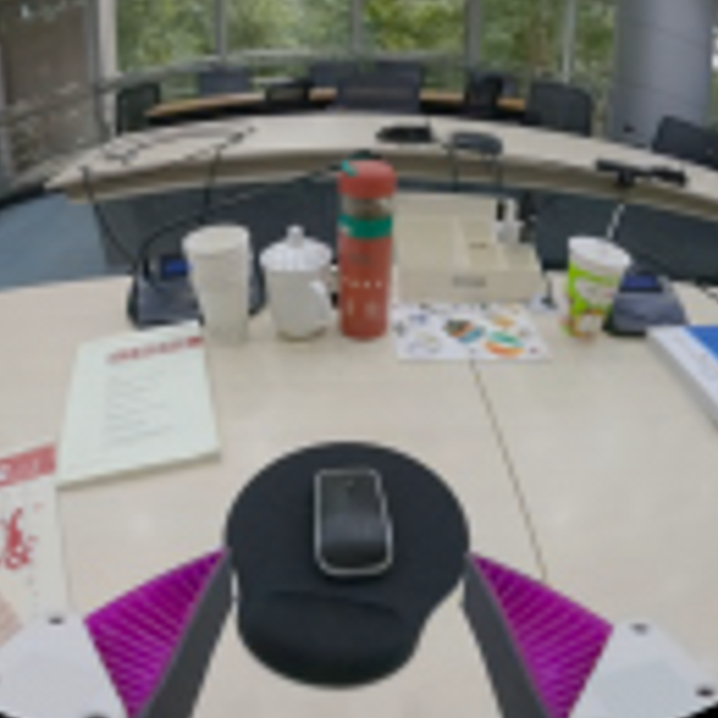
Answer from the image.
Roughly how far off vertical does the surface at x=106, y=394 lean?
about 88 degrees
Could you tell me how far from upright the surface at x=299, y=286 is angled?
about 2 degrees
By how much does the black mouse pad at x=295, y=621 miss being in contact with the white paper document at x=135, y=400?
about 5.7 centimetres
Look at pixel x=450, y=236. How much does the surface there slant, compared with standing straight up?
about 60 degrees
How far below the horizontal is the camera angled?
about 37 degrees
